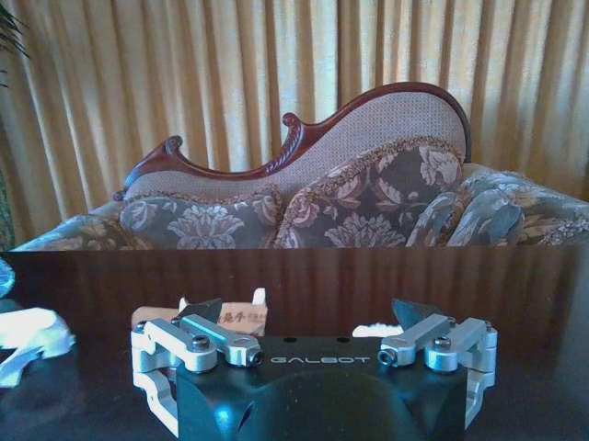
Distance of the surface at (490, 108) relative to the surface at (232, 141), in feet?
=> 5.0
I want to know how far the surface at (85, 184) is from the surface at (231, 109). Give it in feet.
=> 3.6
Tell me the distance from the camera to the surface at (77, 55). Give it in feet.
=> 7.0
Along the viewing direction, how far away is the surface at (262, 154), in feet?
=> 7.3
